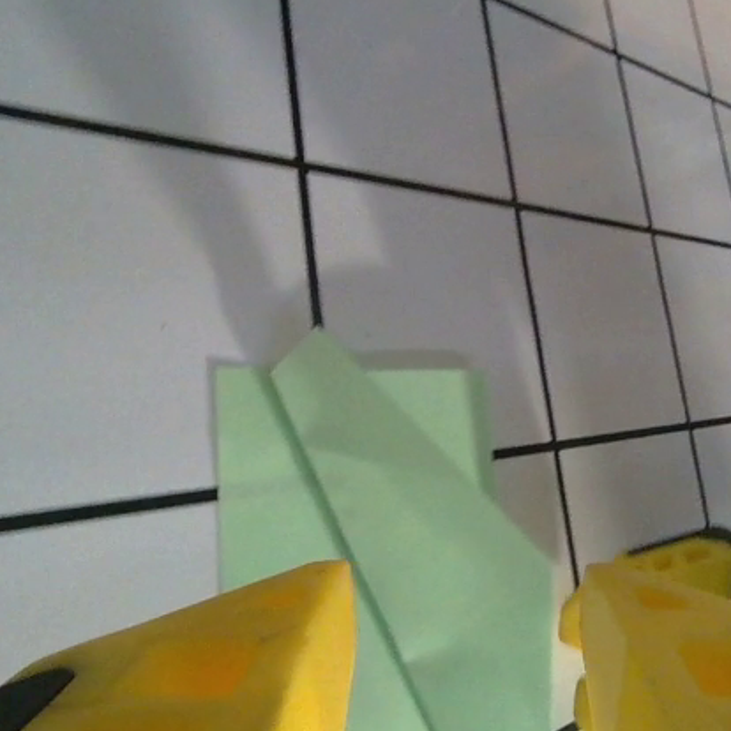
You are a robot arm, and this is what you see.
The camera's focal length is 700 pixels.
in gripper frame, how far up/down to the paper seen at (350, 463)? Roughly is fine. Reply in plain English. Move the gripper 2in down.
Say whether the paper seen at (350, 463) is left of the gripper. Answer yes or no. Yes
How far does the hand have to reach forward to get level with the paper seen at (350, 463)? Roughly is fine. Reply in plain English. 4in along the approach axis.
